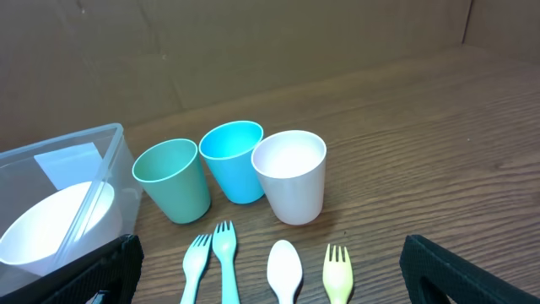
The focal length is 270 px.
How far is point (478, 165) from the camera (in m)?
0.324
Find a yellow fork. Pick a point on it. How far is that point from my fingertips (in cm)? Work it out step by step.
Where the fingertips would meet: at (267, 251), depth ~ 9.5 cm
Yellow fork: at (338, 281), depth ~ 23.3 cm
Forward = object depth - fingertip depth = 23.3 - 9.5 = 13.8 cm
Right of the fingertips ~ 6.1 cm
Down from the fingertips ~ 7.7 cm
Total distance = sqrt(forward**2 + right**2 + down**2) = sqrt(13.8**2 + 6.1**2 + 7.7**2) = 16.9 cm
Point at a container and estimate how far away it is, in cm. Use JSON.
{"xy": [72, 190], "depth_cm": 36.8}
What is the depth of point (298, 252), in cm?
27.6
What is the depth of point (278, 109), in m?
0.539
